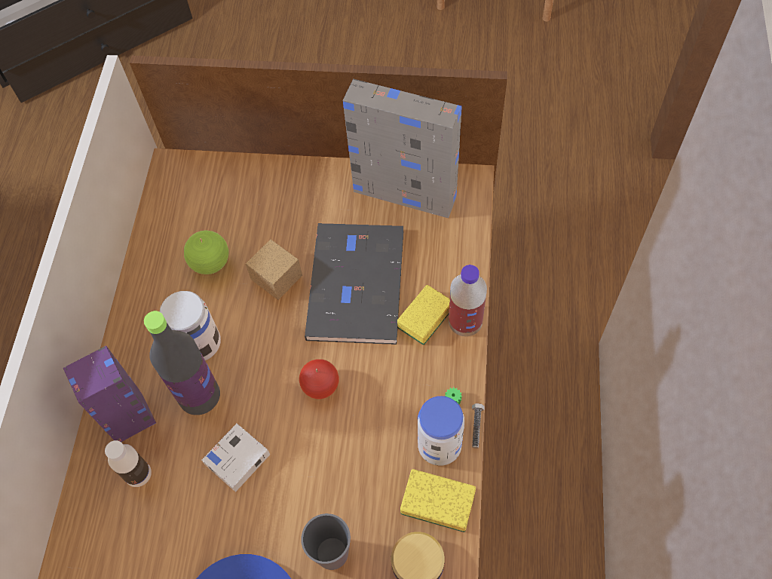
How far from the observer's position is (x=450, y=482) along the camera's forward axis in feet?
4.74

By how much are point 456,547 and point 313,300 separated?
516 mm

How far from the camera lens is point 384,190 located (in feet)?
5.65

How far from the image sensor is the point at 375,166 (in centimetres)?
166.4

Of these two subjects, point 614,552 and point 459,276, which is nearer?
point 459,276

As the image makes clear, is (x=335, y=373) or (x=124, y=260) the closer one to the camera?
(x=335, y=373)

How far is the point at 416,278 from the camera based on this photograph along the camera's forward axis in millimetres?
1667

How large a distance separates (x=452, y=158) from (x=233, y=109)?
525mm

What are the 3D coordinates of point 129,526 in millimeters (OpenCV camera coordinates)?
(-429, 396, 1460)

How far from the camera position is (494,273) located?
8.577 feet

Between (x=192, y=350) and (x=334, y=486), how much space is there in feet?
1.10

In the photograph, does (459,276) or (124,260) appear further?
(124,260)

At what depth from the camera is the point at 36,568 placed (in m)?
1.42

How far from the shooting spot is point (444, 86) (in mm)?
1706

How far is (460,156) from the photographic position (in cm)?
189.6

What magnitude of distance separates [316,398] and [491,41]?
1926 millimetres

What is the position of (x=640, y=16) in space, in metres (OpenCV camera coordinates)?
(0.900, -0.967, 3.092)

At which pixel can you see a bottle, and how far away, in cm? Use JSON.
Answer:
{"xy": [182, 366], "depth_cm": 138.5}
